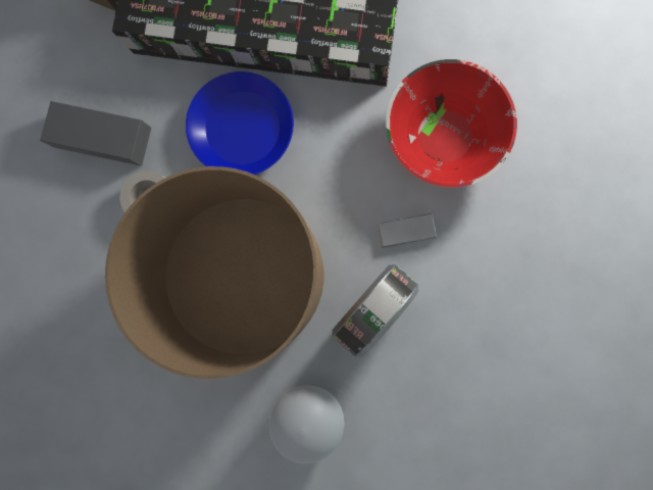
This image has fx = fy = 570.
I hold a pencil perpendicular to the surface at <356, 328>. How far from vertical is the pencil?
30 deg
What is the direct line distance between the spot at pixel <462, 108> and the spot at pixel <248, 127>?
21.2 cm
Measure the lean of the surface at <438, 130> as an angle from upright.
90 deg
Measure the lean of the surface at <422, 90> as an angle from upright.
35 deg
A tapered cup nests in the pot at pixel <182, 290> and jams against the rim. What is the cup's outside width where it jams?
15.8 cm
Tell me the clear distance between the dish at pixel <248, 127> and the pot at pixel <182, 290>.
1.5 cm
